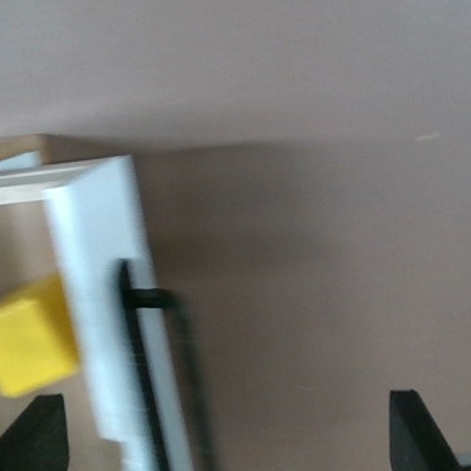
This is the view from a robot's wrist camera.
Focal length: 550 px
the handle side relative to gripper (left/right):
Left
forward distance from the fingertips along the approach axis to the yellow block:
5.8 in
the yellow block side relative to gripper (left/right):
Left
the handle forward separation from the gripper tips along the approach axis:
5.7 in
